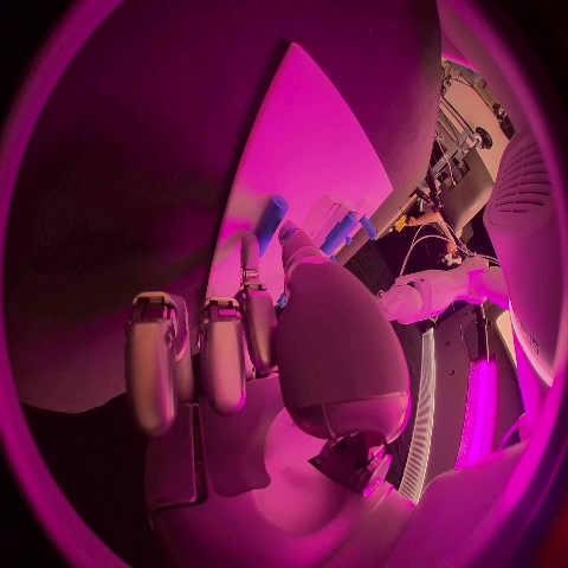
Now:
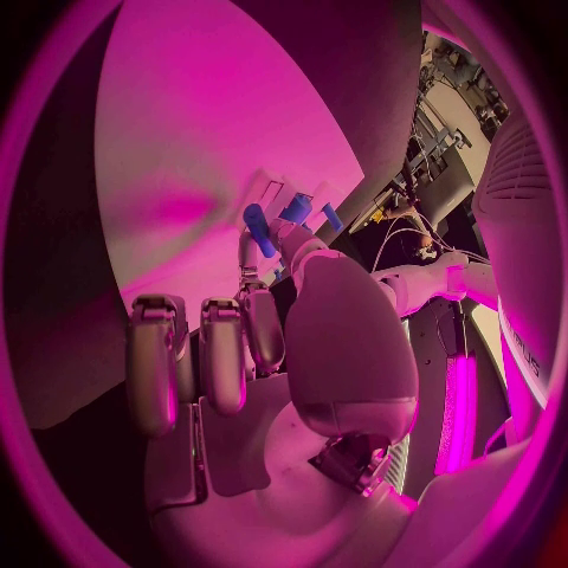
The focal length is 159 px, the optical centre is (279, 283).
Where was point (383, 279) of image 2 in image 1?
[410, 283]
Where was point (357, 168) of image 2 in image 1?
[387, 181]
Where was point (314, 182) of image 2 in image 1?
[354, 199]
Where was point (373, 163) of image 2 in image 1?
[400, 176]
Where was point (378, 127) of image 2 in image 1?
[405, 149]
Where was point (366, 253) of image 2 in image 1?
[391, 259]
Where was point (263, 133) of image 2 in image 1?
[332, 169]
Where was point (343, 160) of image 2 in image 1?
[378, 180]
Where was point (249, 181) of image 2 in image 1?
[316, 202]
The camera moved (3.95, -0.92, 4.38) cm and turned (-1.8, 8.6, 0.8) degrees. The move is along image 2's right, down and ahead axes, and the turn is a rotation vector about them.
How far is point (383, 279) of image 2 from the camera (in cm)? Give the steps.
Same point in image 1: (410, 283)
Lens distortion: too large to triangulate
Depth by eye ≈ 33.8 cm
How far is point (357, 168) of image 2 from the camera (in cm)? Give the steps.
Same point in image 1: (387, 181)
Lens distortion: too large to triangulate
Depth by eye ≈ 23.2 cm
